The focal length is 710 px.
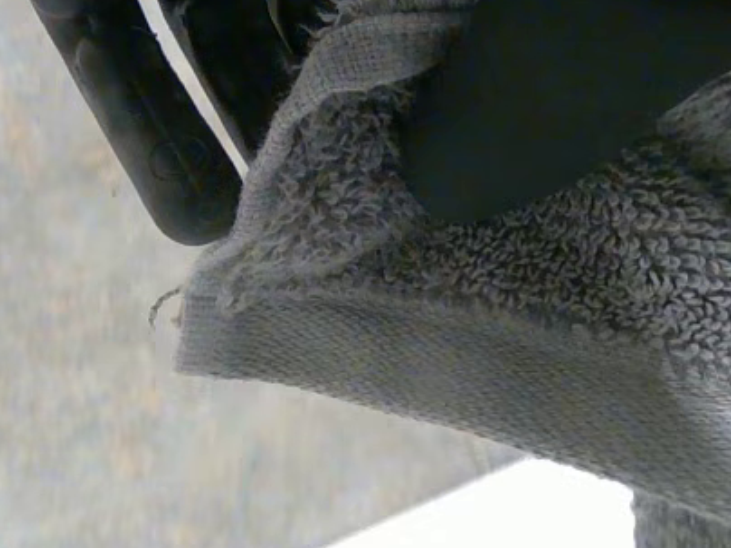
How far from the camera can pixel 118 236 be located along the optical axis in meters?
0.63

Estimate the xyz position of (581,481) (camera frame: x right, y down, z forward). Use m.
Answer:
(0.174, 0.167, 0.573)

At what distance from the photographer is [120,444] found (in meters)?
0.64

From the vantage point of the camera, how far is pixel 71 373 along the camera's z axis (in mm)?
629

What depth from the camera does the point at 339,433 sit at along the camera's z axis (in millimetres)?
682

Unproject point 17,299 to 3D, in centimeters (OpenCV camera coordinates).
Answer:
(-29.7, 2.1, 61.6)

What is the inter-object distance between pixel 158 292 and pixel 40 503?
8.14 inches

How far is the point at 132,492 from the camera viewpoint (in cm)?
64.7

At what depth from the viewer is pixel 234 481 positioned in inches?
26.16

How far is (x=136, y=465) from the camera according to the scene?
0.65 meters

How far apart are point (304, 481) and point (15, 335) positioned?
0.943 feet

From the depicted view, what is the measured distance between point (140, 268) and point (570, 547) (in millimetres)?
416

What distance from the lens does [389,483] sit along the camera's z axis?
693 millimetres

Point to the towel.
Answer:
(677, 301)

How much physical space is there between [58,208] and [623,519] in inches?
20.29
